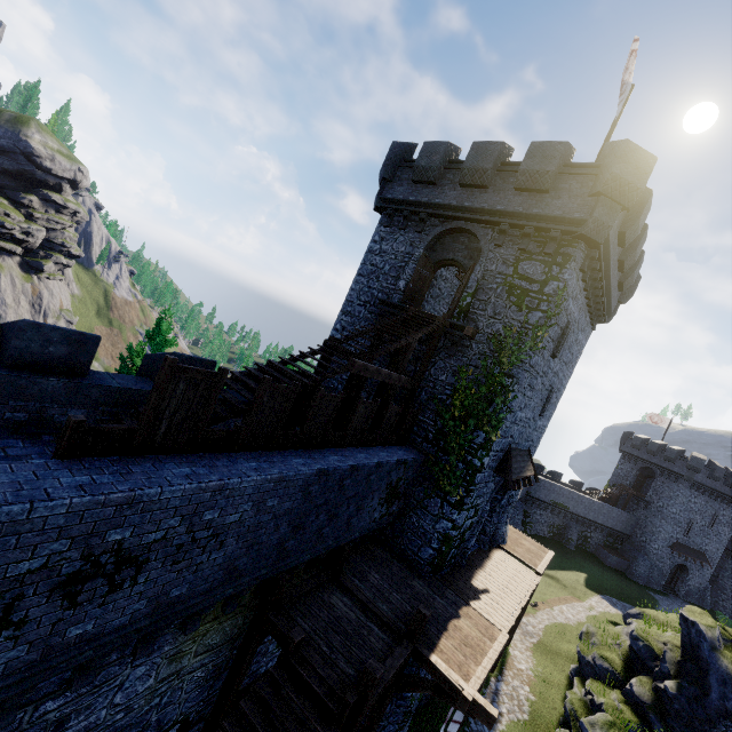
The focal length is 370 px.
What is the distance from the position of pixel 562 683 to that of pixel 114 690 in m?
22.8

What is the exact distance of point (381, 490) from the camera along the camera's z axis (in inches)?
487

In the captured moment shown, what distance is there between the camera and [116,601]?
5.46 m

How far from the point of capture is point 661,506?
46.3m

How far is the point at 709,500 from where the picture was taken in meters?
45.5

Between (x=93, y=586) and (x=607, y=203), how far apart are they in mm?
16879

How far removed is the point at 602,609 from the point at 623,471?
89.3 ft

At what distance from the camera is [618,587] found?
39.4 m

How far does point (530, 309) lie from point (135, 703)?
51.0 ft

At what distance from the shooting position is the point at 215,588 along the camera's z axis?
285 inches

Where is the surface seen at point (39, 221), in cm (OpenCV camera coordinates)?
(-6056, -2683, 6788)

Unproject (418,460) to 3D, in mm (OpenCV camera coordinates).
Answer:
(2030, 3680, 14273)

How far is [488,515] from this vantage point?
1917 cm

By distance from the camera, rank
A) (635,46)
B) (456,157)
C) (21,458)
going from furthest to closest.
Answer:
(456,157), (635,46), (21,458)

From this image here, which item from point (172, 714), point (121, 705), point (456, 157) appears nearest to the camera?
point (121, 705)

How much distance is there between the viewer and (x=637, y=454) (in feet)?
169

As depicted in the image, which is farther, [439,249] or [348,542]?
[439,249]

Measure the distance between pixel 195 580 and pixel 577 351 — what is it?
2013cm

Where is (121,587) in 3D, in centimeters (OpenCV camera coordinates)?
(-363, 329, 545)

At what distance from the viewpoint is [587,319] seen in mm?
18734

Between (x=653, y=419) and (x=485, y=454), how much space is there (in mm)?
51164

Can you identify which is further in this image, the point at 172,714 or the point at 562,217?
the point at 562,217
